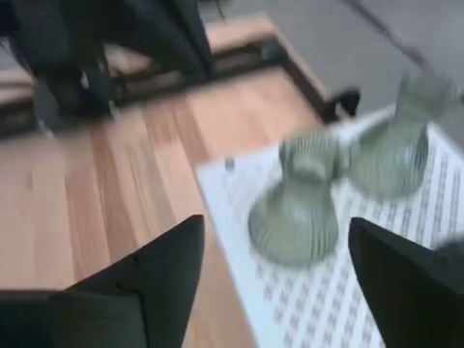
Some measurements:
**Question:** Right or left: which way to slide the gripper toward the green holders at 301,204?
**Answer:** right

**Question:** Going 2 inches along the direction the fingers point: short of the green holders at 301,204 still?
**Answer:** yes

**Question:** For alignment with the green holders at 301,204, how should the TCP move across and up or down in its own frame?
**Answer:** right by 1.0 inches, then down by 1.5 inches

